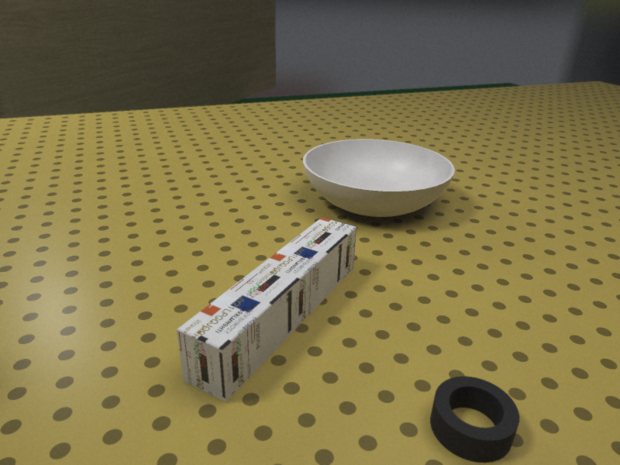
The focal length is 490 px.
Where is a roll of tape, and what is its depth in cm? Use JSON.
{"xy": [466, 435], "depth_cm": 27.8}
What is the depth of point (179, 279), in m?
0.44
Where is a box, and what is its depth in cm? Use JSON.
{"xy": [263, 308], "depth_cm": 33.3}
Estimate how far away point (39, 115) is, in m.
3.03
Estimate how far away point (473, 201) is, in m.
0.61
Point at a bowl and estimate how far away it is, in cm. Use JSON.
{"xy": [377, 173], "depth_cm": 65.2}
